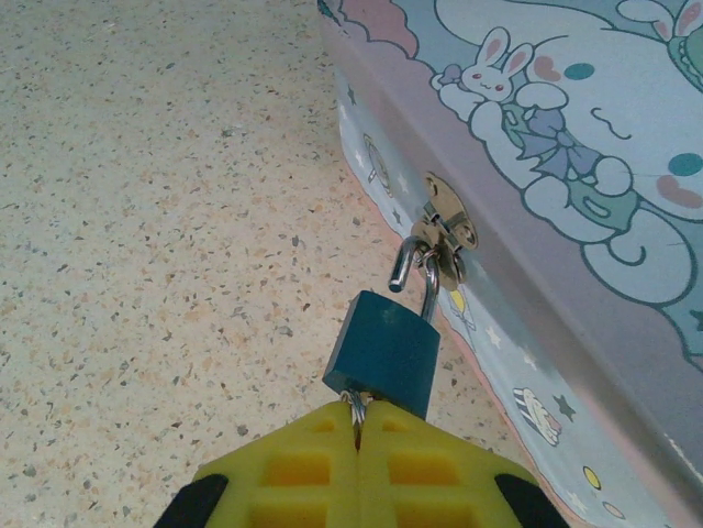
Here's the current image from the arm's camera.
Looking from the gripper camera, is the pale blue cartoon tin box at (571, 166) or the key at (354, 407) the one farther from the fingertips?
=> The pale blue cartoon tin box.
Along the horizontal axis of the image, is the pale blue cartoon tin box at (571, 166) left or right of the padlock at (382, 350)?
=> Right.
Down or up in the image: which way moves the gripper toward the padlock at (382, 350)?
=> Up.
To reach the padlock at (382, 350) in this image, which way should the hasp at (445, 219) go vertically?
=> Down.
